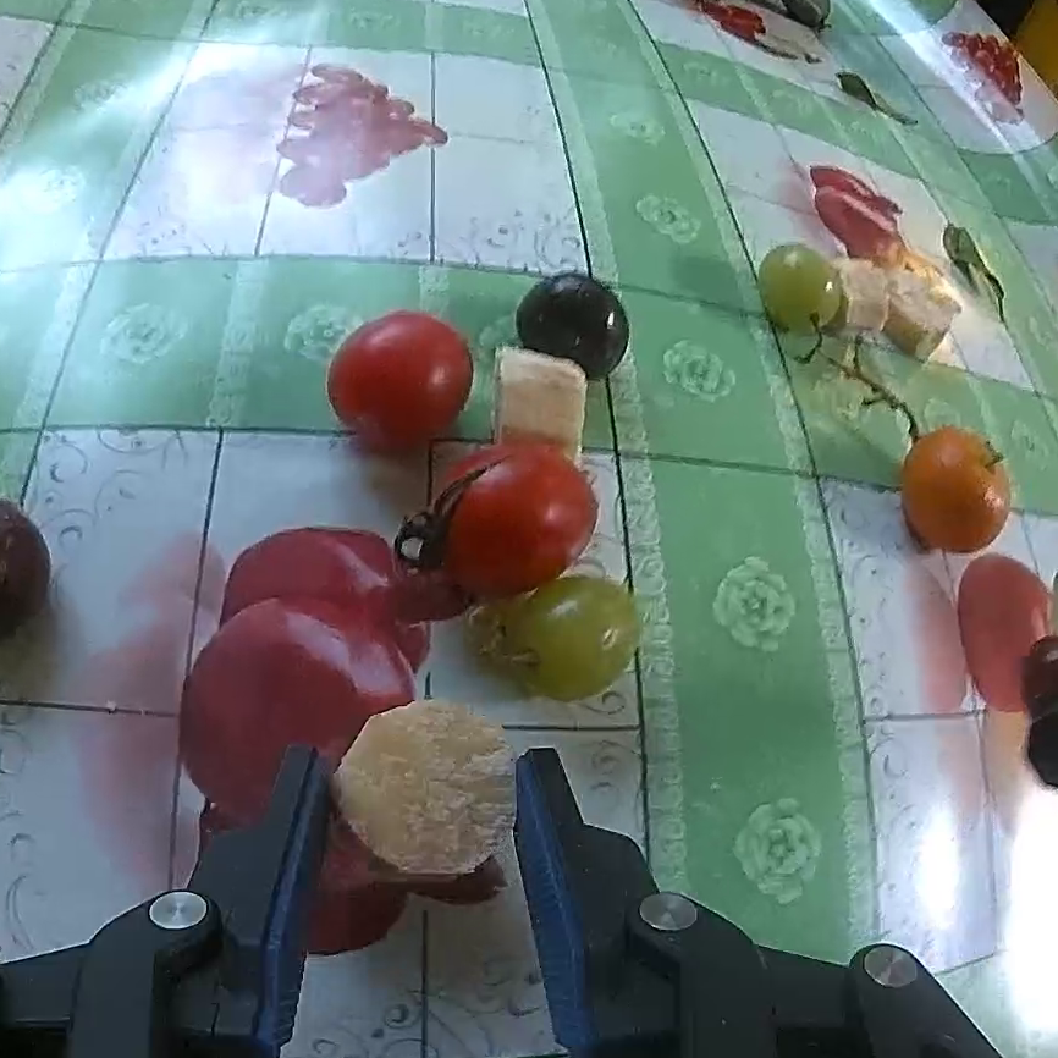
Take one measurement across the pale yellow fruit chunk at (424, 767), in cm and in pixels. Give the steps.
Physical size ~ 2.9 cm
Endpoints: (424, 700), (424, 875)
Size in pixels = 875 - 700 = 175 px
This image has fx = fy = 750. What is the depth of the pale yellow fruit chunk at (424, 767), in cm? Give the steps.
Distance = focal length * physical size / size in pixels = 750 * 2.9 / 175 = 12.4 cm
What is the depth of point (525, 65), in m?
0.253
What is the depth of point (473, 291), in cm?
19.5
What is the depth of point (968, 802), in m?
0.157
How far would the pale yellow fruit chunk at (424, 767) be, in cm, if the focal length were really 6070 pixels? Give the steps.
Distance = focal length * physical size / size in pixels = 6070 * 2.9 / 175 = 100.6 cm
